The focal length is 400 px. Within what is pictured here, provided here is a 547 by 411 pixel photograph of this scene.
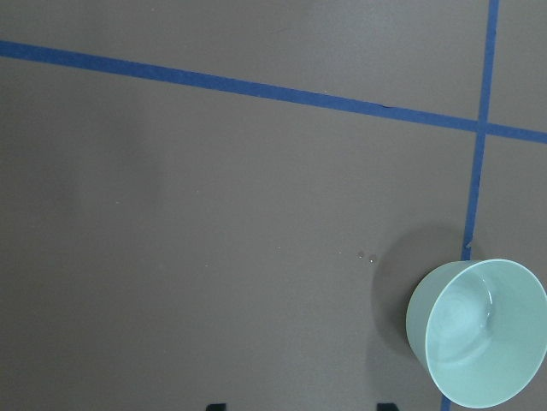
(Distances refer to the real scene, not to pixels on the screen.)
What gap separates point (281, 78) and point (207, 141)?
7.4 cm

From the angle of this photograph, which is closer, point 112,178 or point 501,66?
point 112,178

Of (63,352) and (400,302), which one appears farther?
(400,302)

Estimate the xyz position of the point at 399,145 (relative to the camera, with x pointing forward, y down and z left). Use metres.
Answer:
(0.328, -0.051, -0.104)

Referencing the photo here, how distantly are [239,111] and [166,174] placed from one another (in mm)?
71

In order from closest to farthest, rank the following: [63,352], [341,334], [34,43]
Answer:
1. [34,43]
2. [63,352]
3. [341,334]

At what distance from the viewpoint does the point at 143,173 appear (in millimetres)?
282

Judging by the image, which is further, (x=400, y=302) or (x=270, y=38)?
(x=400, y=302)

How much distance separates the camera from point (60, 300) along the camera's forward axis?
276 mm

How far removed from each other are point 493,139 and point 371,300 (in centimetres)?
17.7

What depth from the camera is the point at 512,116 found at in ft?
1.152

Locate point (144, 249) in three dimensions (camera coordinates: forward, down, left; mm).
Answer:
(287, 31, 94)

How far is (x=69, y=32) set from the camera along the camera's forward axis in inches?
10.37

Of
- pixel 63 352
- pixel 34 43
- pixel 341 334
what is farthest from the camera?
pixel 341 334

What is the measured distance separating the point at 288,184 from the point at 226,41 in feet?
0.374

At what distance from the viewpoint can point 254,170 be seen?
30.1cm

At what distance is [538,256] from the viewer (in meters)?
0.372

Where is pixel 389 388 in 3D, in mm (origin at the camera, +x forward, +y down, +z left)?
(345, 157, -101)

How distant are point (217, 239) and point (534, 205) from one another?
29.2 centimetres

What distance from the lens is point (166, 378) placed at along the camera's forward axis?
0.978 feet

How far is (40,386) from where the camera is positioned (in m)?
0.278

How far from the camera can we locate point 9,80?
0.258 meters

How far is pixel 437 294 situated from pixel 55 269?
0.276 m
